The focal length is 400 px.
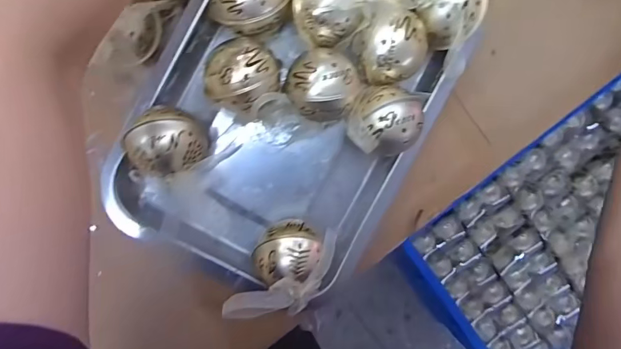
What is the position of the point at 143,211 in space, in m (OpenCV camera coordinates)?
(-0.135, 0.030, 0.323)

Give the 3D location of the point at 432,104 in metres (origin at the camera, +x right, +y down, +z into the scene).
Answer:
(0.099, -0.057, 0.323)

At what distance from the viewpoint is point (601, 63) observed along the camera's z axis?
0.367 m

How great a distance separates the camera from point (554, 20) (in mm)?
388

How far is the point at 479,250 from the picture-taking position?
0.822 meters

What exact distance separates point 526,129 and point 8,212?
0.367 meters

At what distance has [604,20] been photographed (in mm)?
369

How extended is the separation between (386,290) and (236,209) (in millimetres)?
968

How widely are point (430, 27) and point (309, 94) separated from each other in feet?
0.350

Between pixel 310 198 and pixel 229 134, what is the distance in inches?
3.41

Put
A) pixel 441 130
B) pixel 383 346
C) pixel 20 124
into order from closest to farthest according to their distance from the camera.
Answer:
pixel 20 124
pixel 441 130
pixel 383 346

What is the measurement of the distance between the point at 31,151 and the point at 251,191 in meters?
0.181

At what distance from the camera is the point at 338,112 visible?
0.288 meters

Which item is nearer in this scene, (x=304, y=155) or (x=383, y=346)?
(x=304, y=155)

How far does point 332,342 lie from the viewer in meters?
1.194

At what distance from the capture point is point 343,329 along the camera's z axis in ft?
3.936

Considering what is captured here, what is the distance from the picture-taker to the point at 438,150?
1.143 feet

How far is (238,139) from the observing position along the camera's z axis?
12.91 inches

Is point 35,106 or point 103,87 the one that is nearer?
point 35,106

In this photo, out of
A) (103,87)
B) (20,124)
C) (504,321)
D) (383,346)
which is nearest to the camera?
(20,124)

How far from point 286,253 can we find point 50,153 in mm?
164

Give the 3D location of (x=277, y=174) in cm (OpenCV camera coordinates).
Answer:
(-2.8, 0.0, 33.2)
